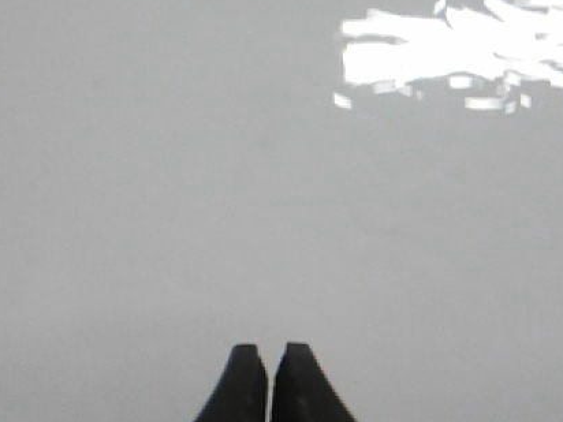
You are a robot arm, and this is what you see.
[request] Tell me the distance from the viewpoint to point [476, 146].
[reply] 0.229 meters.
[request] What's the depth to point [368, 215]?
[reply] 0.225 meters.
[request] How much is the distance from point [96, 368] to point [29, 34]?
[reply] 0.124 meters.
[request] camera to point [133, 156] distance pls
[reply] 0.233 meters.
